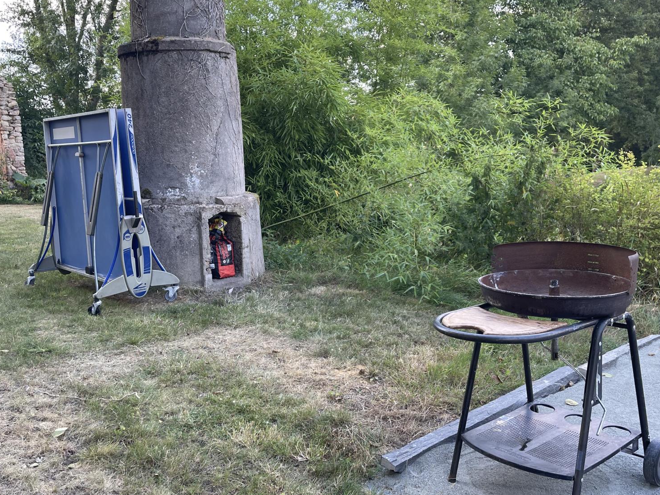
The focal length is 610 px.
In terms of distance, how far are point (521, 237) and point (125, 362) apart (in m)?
3.44

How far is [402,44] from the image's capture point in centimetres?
930

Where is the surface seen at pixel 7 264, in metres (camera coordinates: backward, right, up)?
(-6.82, -3.62, -0.19)

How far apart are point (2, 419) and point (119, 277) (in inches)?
78.4

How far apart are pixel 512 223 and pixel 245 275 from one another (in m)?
2.45

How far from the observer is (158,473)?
2.49m

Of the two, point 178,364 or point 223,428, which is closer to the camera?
point 223,428

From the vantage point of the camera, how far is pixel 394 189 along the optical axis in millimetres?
6407

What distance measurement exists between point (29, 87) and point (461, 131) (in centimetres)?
1626

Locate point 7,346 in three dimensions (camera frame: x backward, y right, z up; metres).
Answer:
(-4.02, -2.13, -0.66)

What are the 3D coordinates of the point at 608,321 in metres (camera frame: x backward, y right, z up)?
(-2.40, 1.08, -0.29)

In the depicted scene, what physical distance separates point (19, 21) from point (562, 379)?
22.0 meters

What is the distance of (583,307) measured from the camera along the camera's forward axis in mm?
2174

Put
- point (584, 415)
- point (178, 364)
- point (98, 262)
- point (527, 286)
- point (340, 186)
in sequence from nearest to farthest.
1. point (584, 415)
2. point (527, 286)
3. point (178, 364)
4. point (98, 262)
5. point (340, 186)

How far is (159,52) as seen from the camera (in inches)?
203

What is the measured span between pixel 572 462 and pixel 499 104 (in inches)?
243

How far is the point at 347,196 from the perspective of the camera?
6881 millimetres

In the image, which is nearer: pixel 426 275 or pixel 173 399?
pixel 173 399

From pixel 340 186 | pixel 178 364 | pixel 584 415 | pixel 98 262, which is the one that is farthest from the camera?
pixel 340 186

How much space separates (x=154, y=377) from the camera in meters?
3.51

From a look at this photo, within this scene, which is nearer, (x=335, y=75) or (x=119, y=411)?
(x=119, y=411)

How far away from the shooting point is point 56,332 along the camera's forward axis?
4360 mm

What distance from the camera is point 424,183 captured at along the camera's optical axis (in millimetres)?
6200
